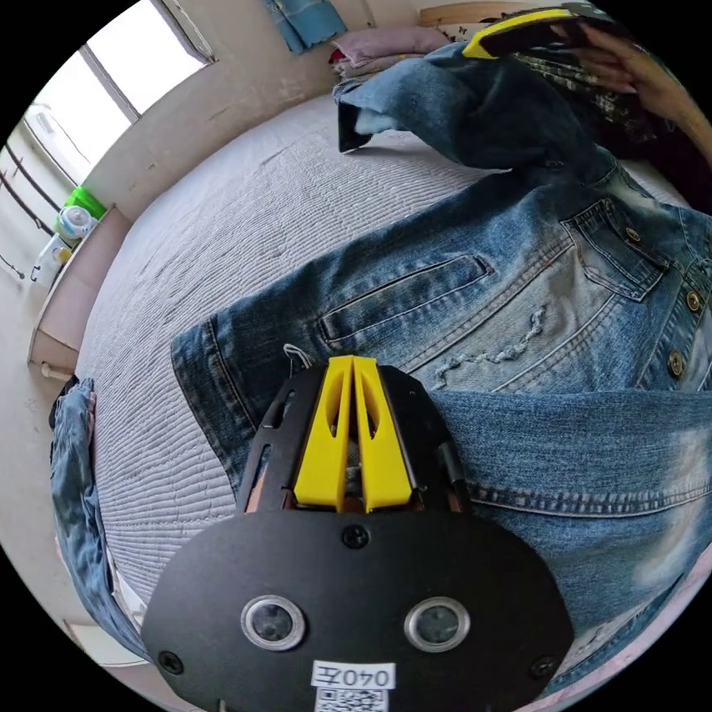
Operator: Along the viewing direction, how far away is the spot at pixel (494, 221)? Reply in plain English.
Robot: 18.7 centimeters or so.
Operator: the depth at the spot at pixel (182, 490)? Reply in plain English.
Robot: I'd say 19.0 centimeters.
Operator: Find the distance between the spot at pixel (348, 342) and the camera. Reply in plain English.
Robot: 18.2 centimeters from the camera.
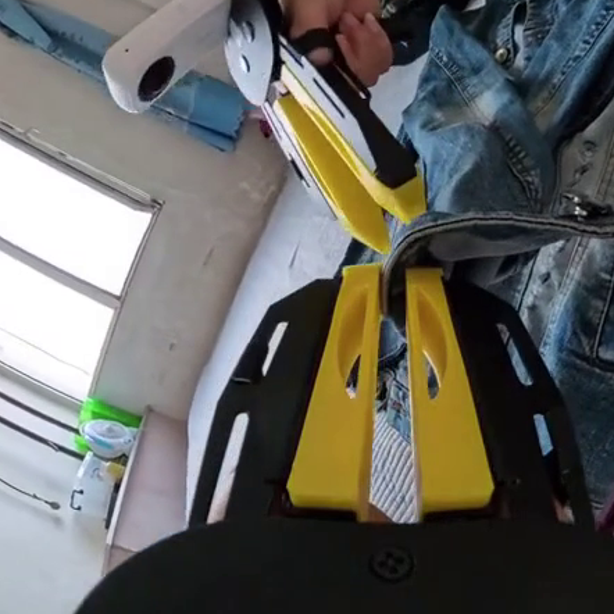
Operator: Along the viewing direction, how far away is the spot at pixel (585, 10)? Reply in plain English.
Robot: 26.8 centimeters or so.
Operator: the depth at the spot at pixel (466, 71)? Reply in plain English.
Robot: I'd say 47.9 centimeters.
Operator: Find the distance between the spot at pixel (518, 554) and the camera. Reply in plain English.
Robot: 4.6 centimeters from the camera.
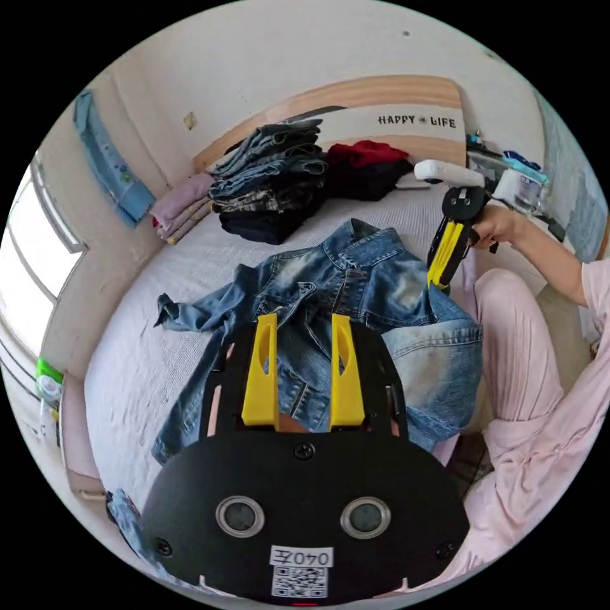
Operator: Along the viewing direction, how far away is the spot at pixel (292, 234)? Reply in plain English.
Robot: 63.1 centimeters or so.
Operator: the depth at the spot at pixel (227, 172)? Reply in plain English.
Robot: I'd say 53.7 centimeters.
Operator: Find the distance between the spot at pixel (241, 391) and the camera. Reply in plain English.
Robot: 6.9 centimeters from the camera.
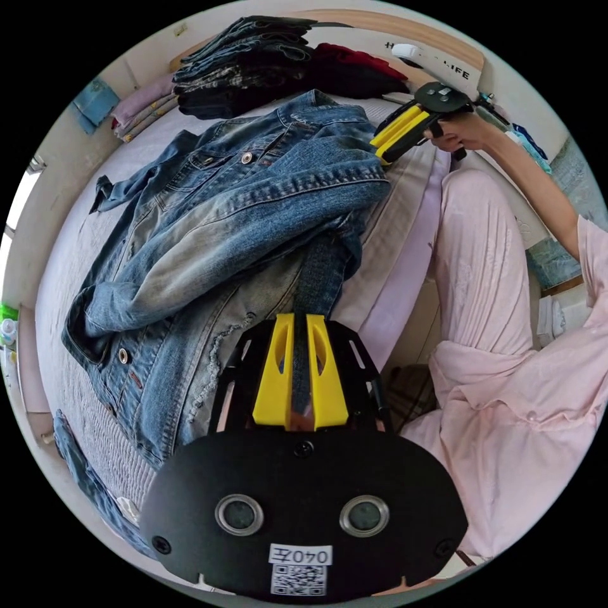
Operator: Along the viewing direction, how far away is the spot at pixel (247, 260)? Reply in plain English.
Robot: 13.7 centimeters or so.
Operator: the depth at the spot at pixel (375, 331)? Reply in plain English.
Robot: I'd say 19.7 centimeters.
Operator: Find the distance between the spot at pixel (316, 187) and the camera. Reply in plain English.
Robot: 14.2 centimeters from the camera.
